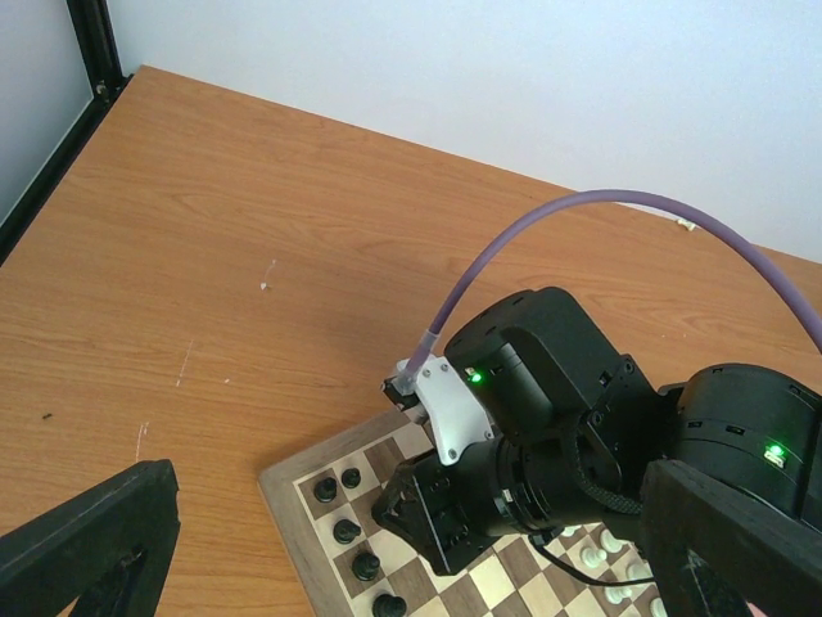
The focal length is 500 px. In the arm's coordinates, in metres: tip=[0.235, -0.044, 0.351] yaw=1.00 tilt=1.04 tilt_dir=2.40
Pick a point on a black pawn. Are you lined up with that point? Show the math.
Black pawn: at (326, 487)
Where the gripper would land if it went straight down: (281, 602)
Offset right in the image ≈ 0.020 m
Offset up in the image ≈ 0.074 m
Image right, in the arm's axes = (cos(yaw), sin(yaw)) = (cos(1.00), sin(1.00)) = (0.540, 0.841)
Image up, in the arm's axes = (-sin(yaw), cos(yaw)) = (-0.841, 0.540)
Move = offset right × image right + offset up × image up = 0.020 × (0.540, 0.841) + 0.074 × (-0.841, 0.540) = (-0.051, 0.057) m
Goal = tip + move = (0.235, -0.044) + (-0.051, 0.057) = (0.184, 0.013) m
Length of the move = √((-0.051)² + 0.057²) = 0.076 m
Lined up (within 0.02 m)? 0.076 ≥ 0.02, so no
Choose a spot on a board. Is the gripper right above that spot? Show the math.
Board: at (511, 581)
Where the gripper would land if it went straight down: (281, 602)
Offset right in the image ≈ 0.177 m
Offset up in the image ≈ 0.017 m
Image right, in the arm's axes = (cos(yaw), sin(yaw)) = (cos(1.00), sin(1.00)) = (0.540, 0.841)
Image up, in the arm's axes = (-sin(yaw), cos(yaw)) = (-0.841, 0.540)
Move = offset right × image right + offset up × image up = 0.177 × (0.540, 0.841) + 0.017 × (-0.841, 0.540) = (0.081, 0.158) m
Goal = tip + move = (0.235, -0.044) + (0.081, 0.158) = (0.316, 0.114) m
Length of the move = √(0.081² + 0.158²) = 0.178 m
Lined up (within 0.02 m)? 0.178 ≥ 0.02, so no
